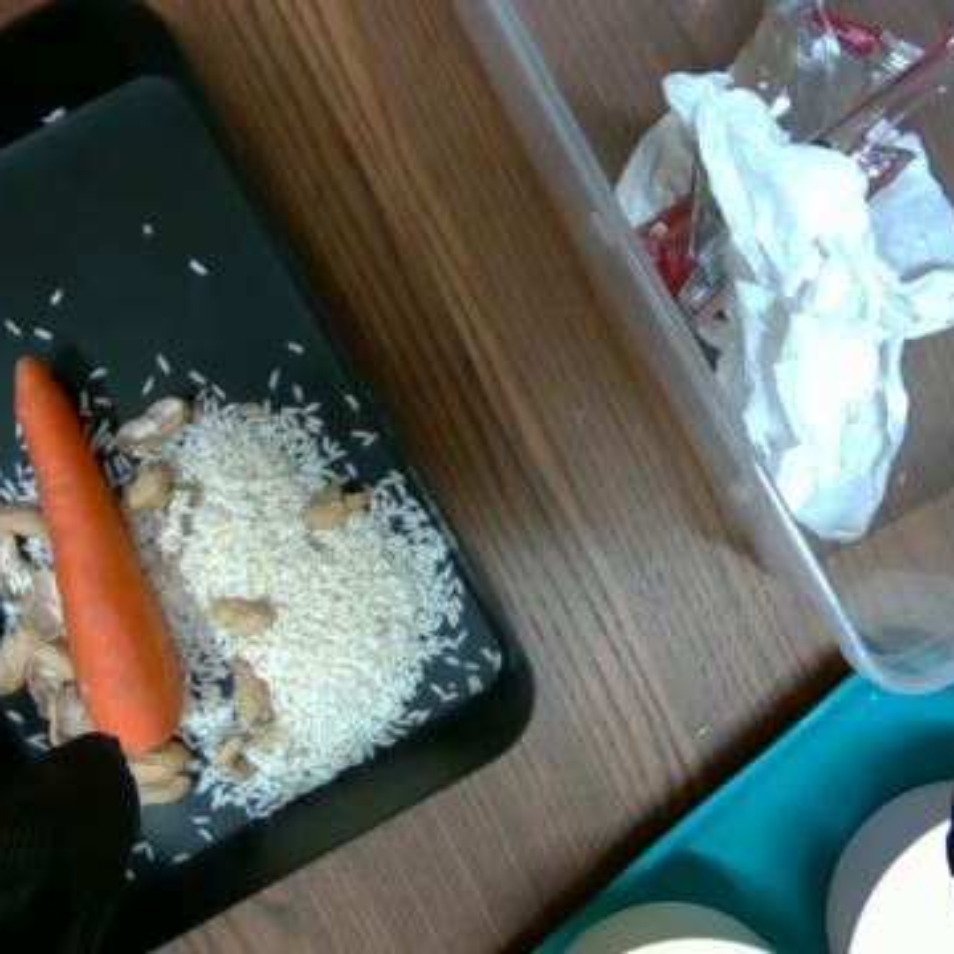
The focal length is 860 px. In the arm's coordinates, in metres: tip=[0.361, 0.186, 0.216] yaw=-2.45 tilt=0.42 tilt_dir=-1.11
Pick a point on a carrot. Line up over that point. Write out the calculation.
Carrot: pixel (128, 671)
Spot straight below the gripper: (483, 543)
Offset right in the image ≈ -0.116 m
Offset up in the image ≈ -0.039 m
Image right, in the arm's axes = (cos(yaw), sin(yaw)) = (cos(-2.45), sin(-2.45)) = (-0.770, -0.638)
Image up, in the arm's axes = (-sin(yaw), cos(yaw)) = (0.638, -0.770)
Move = offset right × image right + offset up × image up = -0.116 × (-0.770, -0.638) + (-0.039) × (0.638, -0.770) = (0.064, 0.104) m
Goal = tip + move = (0.361, 0.186) + (0.064, 0.104) = (0.425, 0.290) m
Length of the move = √(0.064² + 0.104²) = 0.122 m
Lined up already (within 0.02 m)? 0.122 ≥ 0.02, so no
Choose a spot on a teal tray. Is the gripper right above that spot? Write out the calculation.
Teal tray: pixel (745, 859)
Spot straight below the gripper: (483, 543)
Offset right in the image ≈ 0.101 m
Offset up in the image ≈ -0.123 m
Image right, in the arm's axes = (cos(yaw), sin(yaw)) = (cos(-2.45), sin(-2.45)) = (-0.770, -0.638)
Image up, in the arm's axes = (-sin(yaw), cos(yaw)) = (0.638, -0.770)
Move = offset right × image right + offset up × image up = 0.101 × (-0.770, -0.638) + (-0.123) × (0.638, -0.770) = (-0.156, 0.030) m
Goal = tip + move = (0.361, 0.186) + (-0.156, 0.030) = (0.205, 0.216) m
Length of the move = √((-0.156)² + 0.030²) = 0.159 m
Lined up (within 0.02 m)? 0.159 ≥ 0.02, so no
